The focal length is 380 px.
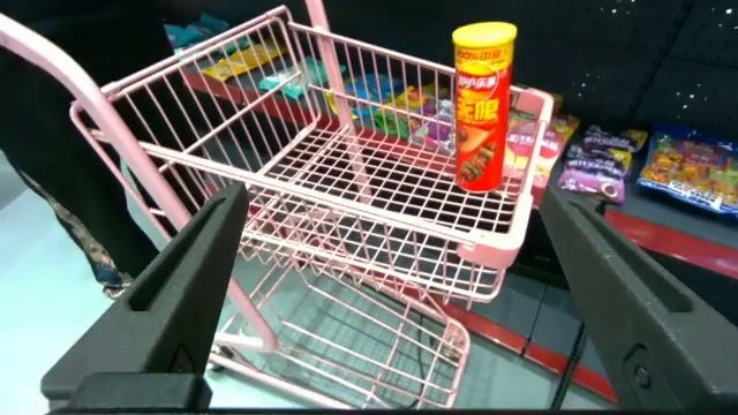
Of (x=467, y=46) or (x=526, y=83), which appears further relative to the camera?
(x=526, y=83)

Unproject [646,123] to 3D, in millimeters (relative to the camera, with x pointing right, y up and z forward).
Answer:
(582, 188, 803)

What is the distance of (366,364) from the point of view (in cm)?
93.6

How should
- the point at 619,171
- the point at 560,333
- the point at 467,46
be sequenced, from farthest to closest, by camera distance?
the point at 560,333 → the point at 619,171 → the point at 467,46

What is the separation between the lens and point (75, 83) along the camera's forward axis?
1.147ft

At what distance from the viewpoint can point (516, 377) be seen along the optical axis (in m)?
0.945

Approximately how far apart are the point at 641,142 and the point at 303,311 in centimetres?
89.7

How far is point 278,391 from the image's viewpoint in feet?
2.906

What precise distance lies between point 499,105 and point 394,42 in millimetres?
619

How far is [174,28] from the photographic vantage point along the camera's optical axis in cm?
123.8

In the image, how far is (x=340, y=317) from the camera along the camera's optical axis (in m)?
1.027

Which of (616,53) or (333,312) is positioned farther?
(333,312)

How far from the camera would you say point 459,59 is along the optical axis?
432mm

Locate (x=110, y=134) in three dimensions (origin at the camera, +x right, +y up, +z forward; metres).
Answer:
(-0.267, 0.079, 0.380)

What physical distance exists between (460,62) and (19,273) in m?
1.533

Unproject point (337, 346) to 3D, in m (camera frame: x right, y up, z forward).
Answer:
(-0.089, -0.341, 0.957)

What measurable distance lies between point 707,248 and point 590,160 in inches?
9.05

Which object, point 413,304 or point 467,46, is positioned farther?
point 413,304

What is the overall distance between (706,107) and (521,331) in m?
0.603

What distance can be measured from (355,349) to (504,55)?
77.9 cm

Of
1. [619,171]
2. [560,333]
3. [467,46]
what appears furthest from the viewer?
[560,333]

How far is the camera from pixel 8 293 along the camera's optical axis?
3.847 ft

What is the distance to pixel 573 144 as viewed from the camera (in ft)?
2.552
